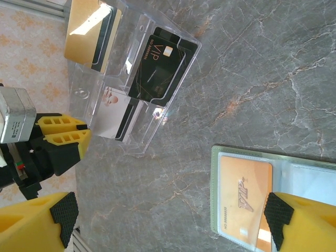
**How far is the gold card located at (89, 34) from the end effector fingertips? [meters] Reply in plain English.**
Measured at the fingertips, my distance to the gold card located at (89, 34) is 0.24 m.

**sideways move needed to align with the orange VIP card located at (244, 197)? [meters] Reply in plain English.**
The left-right offset of the orange VIP card located at (244, 197) with respect to the end effector is 0.07 m right.

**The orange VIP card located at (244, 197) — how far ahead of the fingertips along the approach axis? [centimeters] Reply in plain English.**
The remaining forward travel before the fingers are even with the orange VIP card located at (244, 197) is 8 cm.

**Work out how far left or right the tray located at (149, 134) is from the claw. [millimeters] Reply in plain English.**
The left-right offset of the tray located at (149, 134) with respect to the end effector is 33 mm left.

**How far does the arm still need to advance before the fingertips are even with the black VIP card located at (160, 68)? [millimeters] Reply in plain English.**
In the gripper's forward direction, the gap from the tips to the black VIP card located at (160, 68) measures 189 mm.

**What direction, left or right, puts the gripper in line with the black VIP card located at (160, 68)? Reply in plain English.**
In this image, the black VIP card located at (160, 68) sits on the gripper's left.

